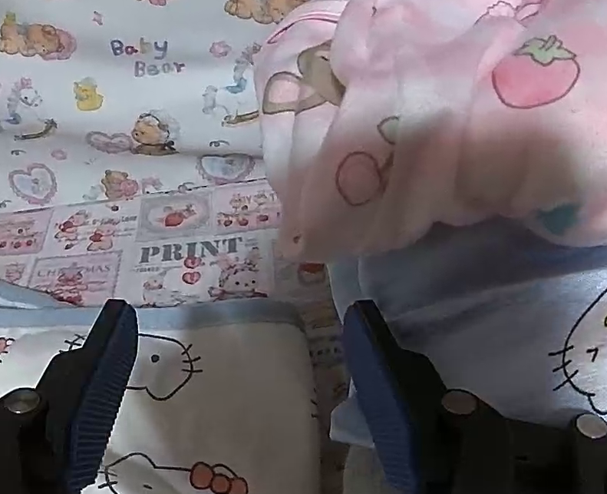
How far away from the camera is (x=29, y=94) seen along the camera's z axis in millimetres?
217

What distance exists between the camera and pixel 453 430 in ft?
0.244

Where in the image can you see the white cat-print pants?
(194, 439)

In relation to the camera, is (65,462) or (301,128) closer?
(65,462)

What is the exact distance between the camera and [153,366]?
188 mm

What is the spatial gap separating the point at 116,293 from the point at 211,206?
0.239ft

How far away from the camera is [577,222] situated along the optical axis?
7.9 cm

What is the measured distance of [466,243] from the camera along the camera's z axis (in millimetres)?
92

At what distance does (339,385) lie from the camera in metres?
0.182

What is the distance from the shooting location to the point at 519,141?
0.076m

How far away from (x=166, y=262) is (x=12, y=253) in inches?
3.86

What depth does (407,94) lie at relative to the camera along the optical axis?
0.077 meters

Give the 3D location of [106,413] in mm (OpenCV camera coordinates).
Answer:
(-39, 36, 88)

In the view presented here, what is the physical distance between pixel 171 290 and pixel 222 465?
0.297 feet

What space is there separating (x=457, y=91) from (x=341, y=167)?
0.025 meters

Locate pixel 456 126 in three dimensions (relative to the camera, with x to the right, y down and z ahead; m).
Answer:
(0.026, -0.020, 0.076)

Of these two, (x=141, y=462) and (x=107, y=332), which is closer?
(x=107, y=332)

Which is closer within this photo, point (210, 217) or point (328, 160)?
point (328, 160)
